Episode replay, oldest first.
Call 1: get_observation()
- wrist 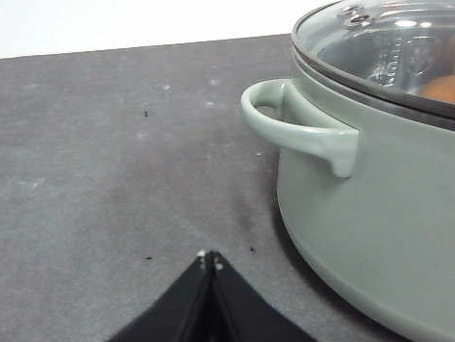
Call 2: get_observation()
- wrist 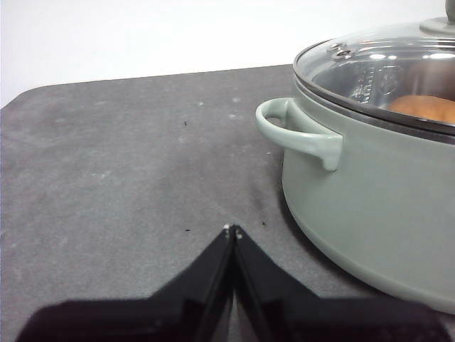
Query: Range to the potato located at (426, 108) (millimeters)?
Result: 275mm.
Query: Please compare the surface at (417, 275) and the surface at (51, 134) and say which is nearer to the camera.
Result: That's the surface at (417, 275).
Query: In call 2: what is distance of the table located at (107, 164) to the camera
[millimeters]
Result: It's 421mm away.
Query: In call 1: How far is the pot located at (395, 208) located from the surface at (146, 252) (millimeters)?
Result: Roughly 182mm in a straight line.
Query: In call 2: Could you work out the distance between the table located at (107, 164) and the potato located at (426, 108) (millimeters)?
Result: 361mm
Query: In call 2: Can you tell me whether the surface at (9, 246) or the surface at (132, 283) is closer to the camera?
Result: The surface at (132, 283) is the nearer one.
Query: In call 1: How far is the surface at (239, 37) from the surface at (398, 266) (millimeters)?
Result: 603mm or so.
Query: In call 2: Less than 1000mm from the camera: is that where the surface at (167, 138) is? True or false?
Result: true
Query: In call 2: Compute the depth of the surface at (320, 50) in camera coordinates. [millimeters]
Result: Maybe 288mm.
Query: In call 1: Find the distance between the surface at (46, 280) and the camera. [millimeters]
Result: Maybe 292mm.
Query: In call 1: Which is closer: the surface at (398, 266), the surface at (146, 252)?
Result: The surface at (398, 266), I think.
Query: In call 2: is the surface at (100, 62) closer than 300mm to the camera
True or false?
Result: false
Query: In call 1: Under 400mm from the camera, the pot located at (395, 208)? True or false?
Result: true
